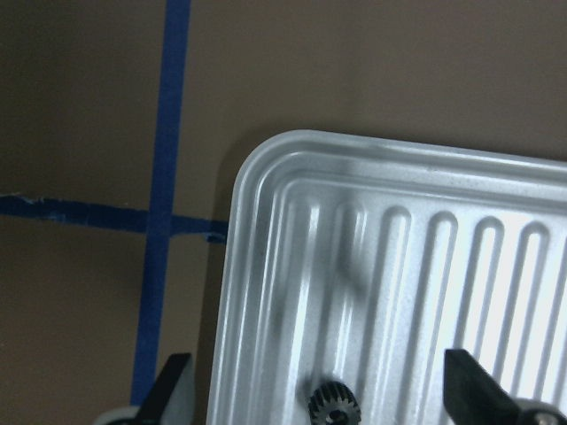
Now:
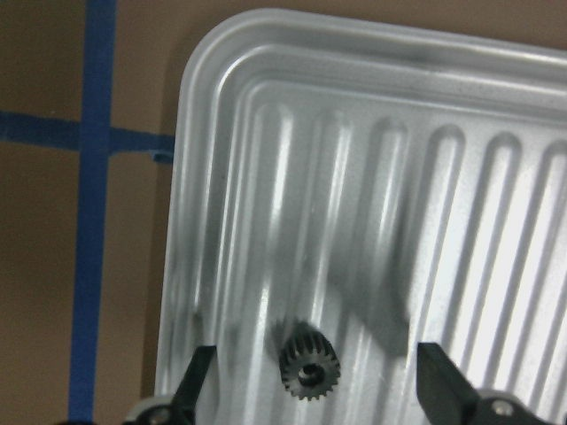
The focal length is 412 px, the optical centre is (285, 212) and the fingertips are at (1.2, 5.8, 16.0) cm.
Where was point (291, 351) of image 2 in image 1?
[319, 400]
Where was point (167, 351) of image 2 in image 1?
[216, 401]
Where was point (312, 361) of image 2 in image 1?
[337, 408]
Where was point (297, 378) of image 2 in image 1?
[324, 422]
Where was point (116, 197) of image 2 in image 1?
[175, 270]
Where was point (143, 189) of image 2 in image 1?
[197, 263]
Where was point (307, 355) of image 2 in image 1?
[333, 403]
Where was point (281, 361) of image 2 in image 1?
[310, 408]
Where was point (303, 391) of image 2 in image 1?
out of view
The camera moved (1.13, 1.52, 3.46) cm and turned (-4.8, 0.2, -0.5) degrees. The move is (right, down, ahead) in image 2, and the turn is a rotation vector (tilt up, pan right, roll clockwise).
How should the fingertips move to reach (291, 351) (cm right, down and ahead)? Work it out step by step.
In image 1: (319, 400)
Lens distortion: small
With the camera's turn undone = (319, 400) rotated by (4.8, -0.2, 0.5) degrees = (315, 360)
Shift in x = 315 - 291 = 24 px
Pixels from centre = 315 - 285 = 30 px
Depth = (focal length * move right - pixels from centre * move ahead) / shift = (412 * 1.13 - 30 * 3.46) / 24 = (465.56 - 103.8) / 24 = 361.76 / 24 = 15.1 cm
Right of the camera = (x - centre x) * depth / focal length = (291 - 285) * 15.1 / 412 = 0.2 cm
Down from the camera = (y - centre y) * depth / focal length = (351 - 212) * 15.1 / 412 = 5.1 cm
From the fingertips = (right, down, depth) - fingertips = (0.2, 5.1, 15.1) - (1.2, 5.8, 16.0) = (-1.0, -0.7, -0.9) cm
Between the fingers? yes
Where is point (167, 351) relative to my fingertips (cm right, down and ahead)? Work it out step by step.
In image 1: (216, 401)
Lens distortion: small
With the camera's turn undone = (216, 401) rotated by (4.8, -0.2, 0.5) degrees = (215, 360)
Shift in x = 215 - 167 = 48 px
Pixels from centre = 215 - 285 = -70 px
Depth = (focal length * move right - pixels from centre * move ahead) / shift = (412 * 1.13 - (-70) * 3.46) / 48 = (465.56 - (-242.2)) / 48 = 707.76 / 48 = 14.7 cm
Right of the camera = (x - centre x) * depth / focal length = (167 - 285) * 14.7 / 412 = -4.2 cm
Down from the camera = (y - centre y) * depth / focal length = (351 - 212) * 14.7 / 412 = 5.0 cm
From the fingertips = (right, down, depth) - fingertips = (-4.2, 5.0, 14.7) - (1.2, 5.8, 16.0) = (-5.4, -0.8, -1.3) cm
Between the fingers? no
